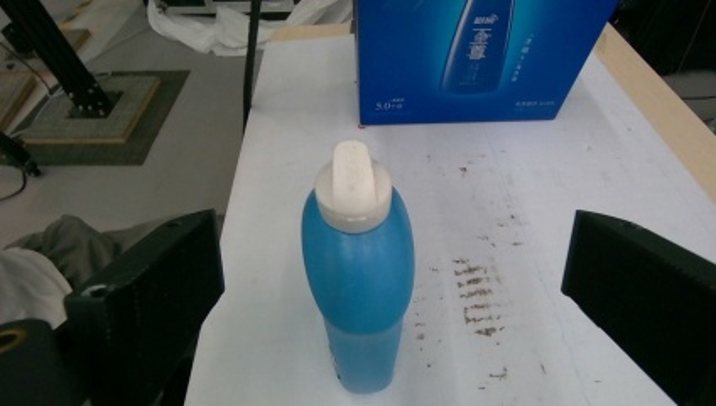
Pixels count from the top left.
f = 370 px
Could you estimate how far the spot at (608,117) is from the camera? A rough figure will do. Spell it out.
Forty-six centimetres
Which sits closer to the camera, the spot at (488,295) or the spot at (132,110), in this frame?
The spot at (488,295)
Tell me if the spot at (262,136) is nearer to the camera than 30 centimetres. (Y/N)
N
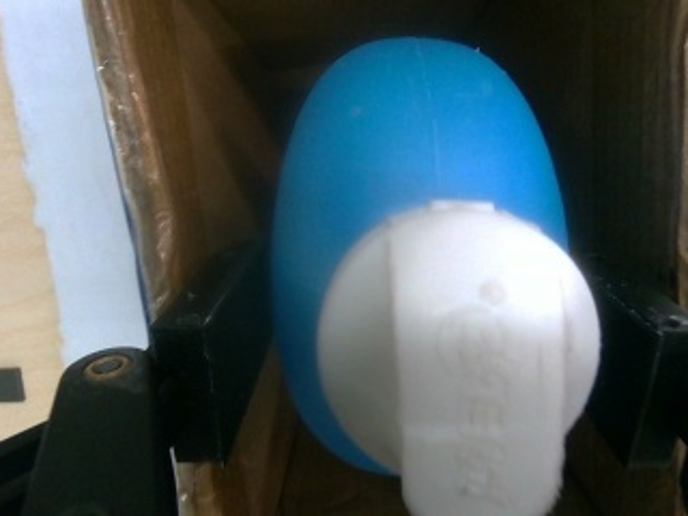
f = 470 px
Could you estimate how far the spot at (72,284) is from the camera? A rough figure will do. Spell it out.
Twenty-six centimetres
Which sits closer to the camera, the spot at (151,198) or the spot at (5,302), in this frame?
The spot at (151,198)
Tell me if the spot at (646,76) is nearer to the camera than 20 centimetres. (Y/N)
Y
